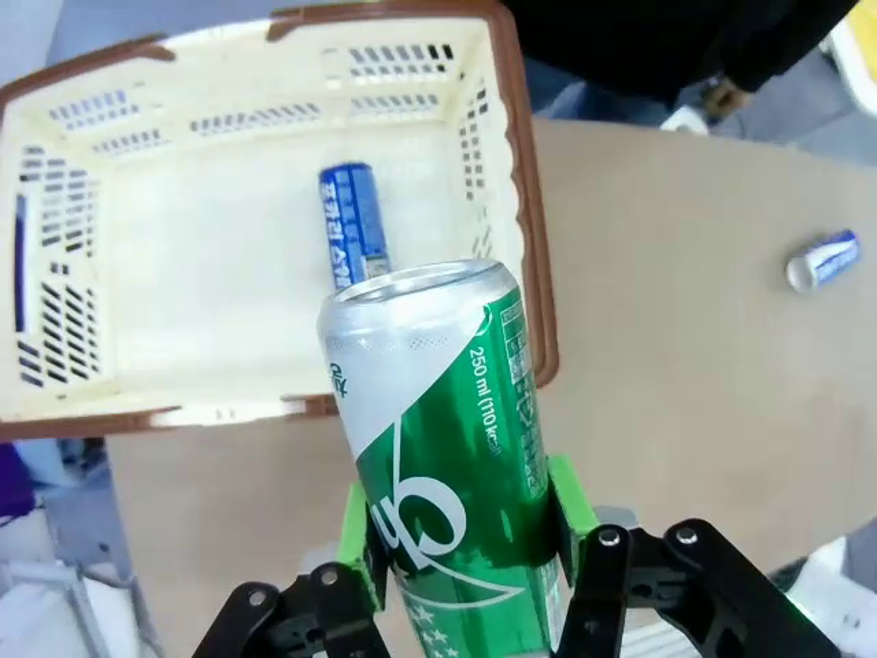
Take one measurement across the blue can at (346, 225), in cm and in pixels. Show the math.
Physical size: about 4.7 cm
Edges: (327, 229), (379, 219)
Size in the image = sqrt((379 - 327)^2 + (229 - 219)^2) = 53 px
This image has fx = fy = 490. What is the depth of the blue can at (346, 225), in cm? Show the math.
Distance = focal length * physical size / size in the image = 490 * 4.7 / 53 = 43.5 cm
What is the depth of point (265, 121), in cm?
40.1
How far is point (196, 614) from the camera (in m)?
0.449
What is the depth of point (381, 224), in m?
0.434
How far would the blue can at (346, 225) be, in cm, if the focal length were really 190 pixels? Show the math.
Distance = focal length * physical size / size in the image = 190 * 4.7 / 53 = 16.8 cm
